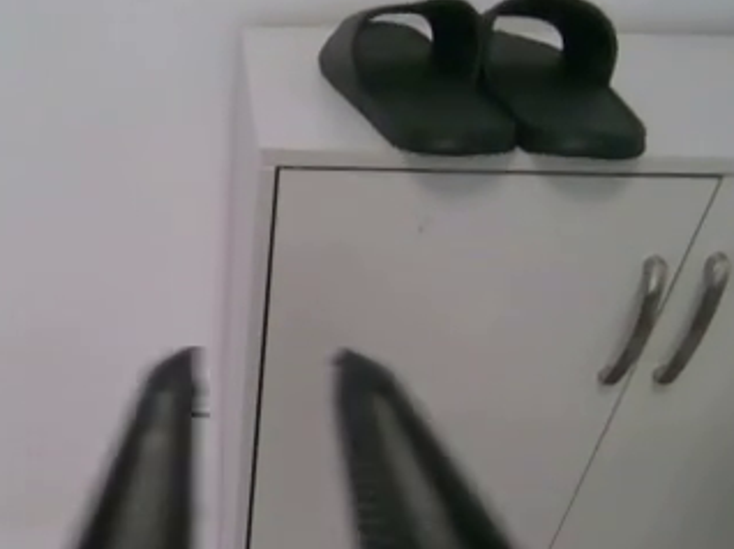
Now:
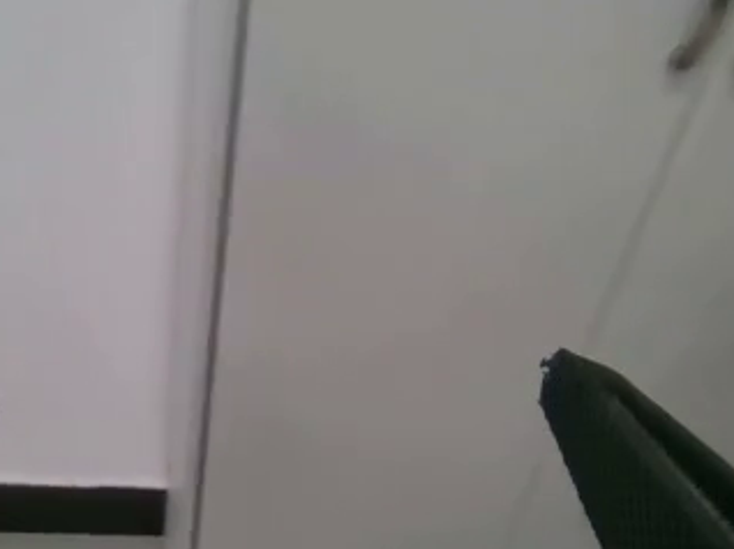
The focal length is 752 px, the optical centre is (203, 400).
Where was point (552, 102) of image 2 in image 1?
[508, 405]
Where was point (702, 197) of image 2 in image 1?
[634, 452]
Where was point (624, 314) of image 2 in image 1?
[575, 522]
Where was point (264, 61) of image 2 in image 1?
[284, 397]
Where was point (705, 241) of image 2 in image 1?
[638, 477]
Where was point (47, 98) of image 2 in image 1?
[111, 290]
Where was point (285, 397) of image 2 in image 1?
out of view
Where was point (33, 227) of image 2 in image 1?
[101, 381]
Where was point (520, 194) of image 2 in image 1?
[486, 458]
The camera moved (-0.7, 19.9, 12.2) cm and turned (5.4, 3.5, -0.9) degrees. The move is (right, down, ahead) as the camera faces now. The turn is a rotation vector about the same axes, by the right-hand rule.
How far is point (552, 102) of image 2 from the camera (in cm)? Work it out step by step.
Same point in image 1: (508, 405)
Lens distortion: small
With the camera's turn undone = (508, 405) rotated by (-5.4, -3.5, 0.9) degrees = (457, 480)
Shift in y = 480 - 102 = 378 px
Pixels from centre = 480 - 400 = 80 px
Depth = (focal length · move down - pixels from centre · move ahead) / shift = (752 · 19.9 - 80 · 12.2) / 378 = (14964.8 - 976) / 378 = 13988.8 / 378 = 37.0 cm
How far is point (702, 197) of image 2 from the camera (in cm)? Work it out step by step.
Same point in image 1: (634, 452)
Lens distortion: too large to triangulate
Depth ≈ 39.9 cm
